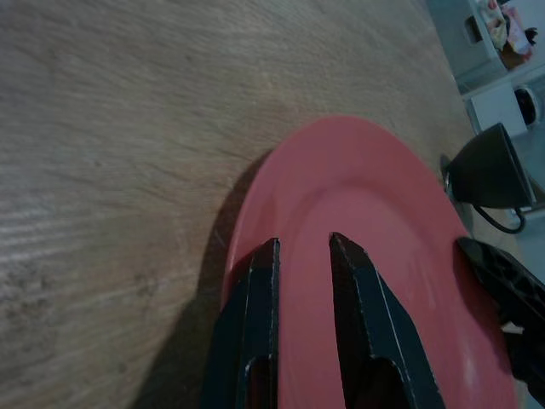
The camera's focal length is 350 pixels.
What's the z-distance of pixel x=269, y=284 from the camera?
8.2 cm
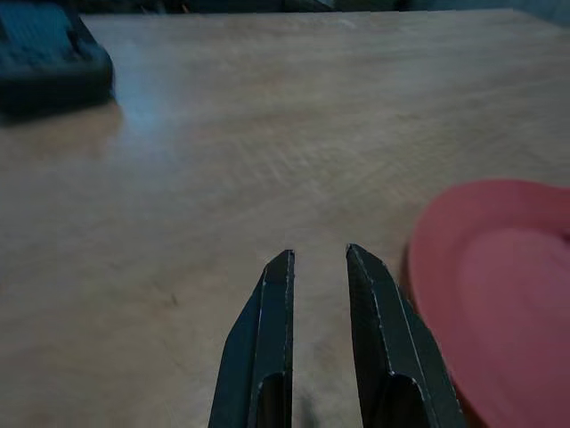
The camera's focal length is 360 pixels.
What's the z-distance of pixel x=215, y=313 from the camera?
17.2 cm
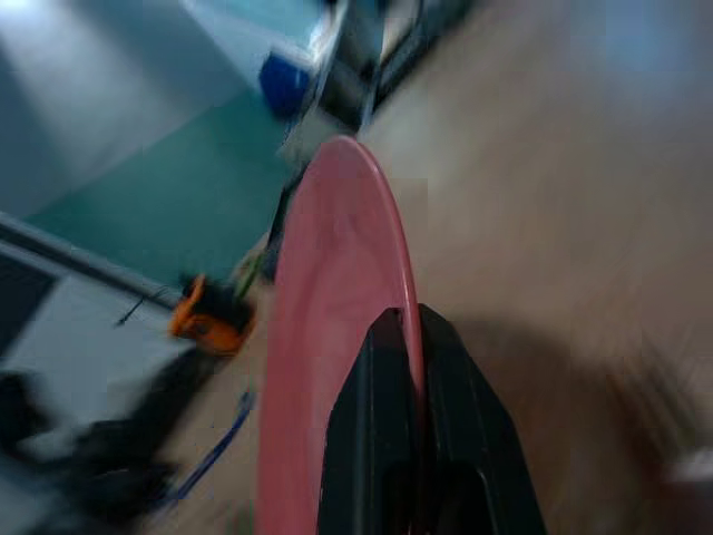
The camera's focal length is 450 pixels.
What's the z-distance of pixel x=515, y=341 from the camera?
18.5 cm
